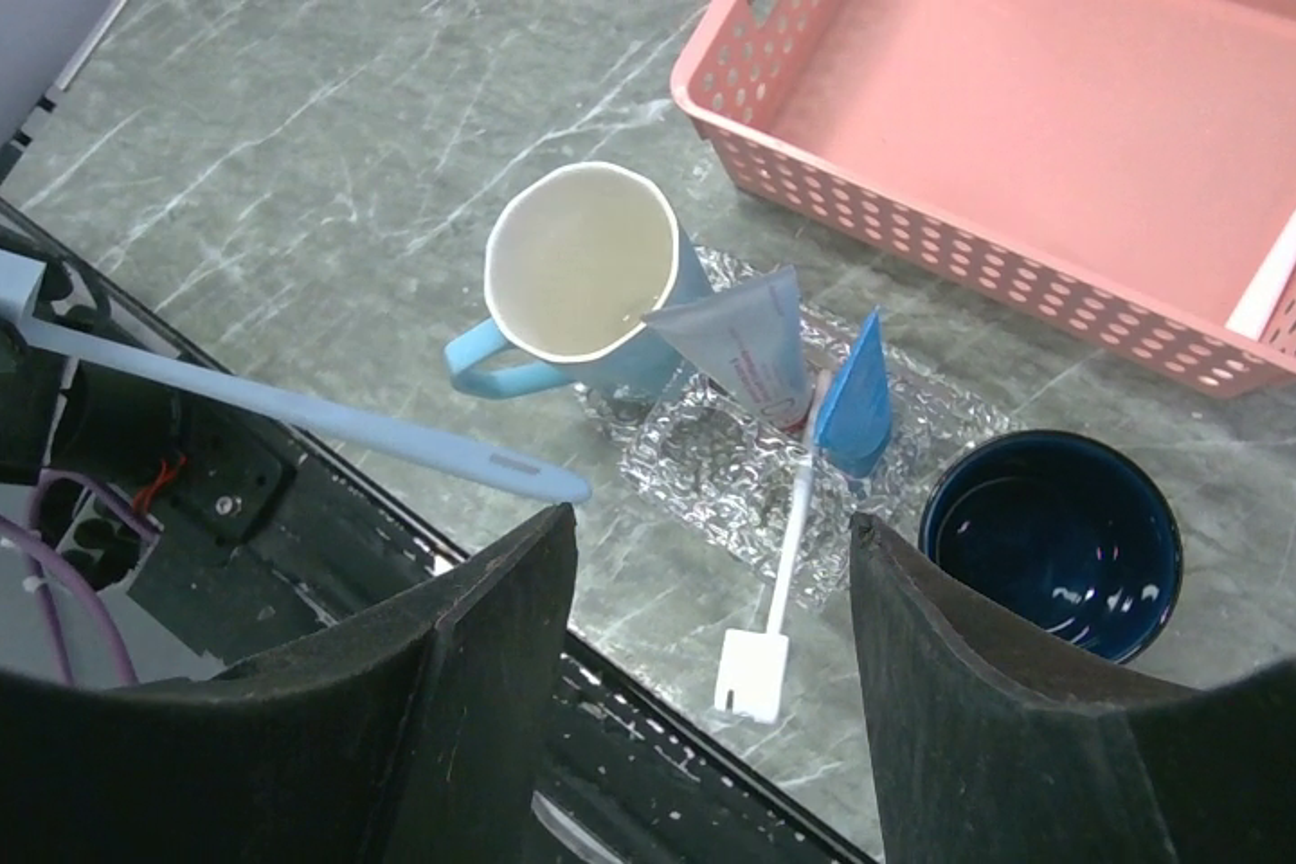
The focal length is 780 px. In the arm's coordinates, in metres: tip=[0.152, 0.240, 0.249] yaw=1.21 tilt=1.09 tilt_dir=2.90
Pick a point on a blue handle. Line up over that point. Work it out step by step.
Blue handle: pixel (483, 342)
Going straight down, the gripper lands at: (839, 567)
Error right in the image ~ -0.130 m
Error up in the image ~ 0.086 m
Image right, in the arm's axes = (cos(yaw), sin(yaw)) = (cos(1.21), sin(1.21)) = (0.353, 0.936)
Image up, in the arm's axes = (-sin(yaw), cos(yaw)) = (-0.936, 0.353)
Move = error right * image right + error up * image up = -0.130 * (0.353, 0.936) + 0.086 * (-0.936, 0.353) = (-0.126, -0.091) m
Target = tip + move = (0.152, 0.240) + (-0.126, -0.091) = (0.026, 0.149) m
Length of the move = sqrt((-0.126)**2 + (-0.091)**2) = 0.155 m
Lined up before moving (within 0.02 m)? 0.155 >= 0.02, so no
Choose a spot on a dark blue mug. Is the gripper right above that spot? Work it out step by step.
Dark blue mug: pixel (1050, 530)
Going straight down, the gripper lands at: (839, 567)
Error right in the image ~ 0.096 m
Error up in the image ~ 0.016 m
Image right, in the arm's axes = (cos(yaw), sin(yaw)) = (cos(1.21), sin(1.21)) = (0.353, 0.936)
Image up, in the arm's axes = (-sin(yaw), cos(yaw)) = (-0.936, 0.353)
Move = error right * image right + error up * image up = 0.096 * (0.353, 0.936) + 0.016 * (-0.936, 0.353) = (0.019, 0.096) m
Target = tip + move = (0.152, 0.240) + (0.019, 0.096) = (0.171, 0.336) m
Length of the move = sqrt(0.019**2 + 0.096**2) = 0.098 m
Lined up (within 0.02 m)? 0.098 >= 0.02, so no
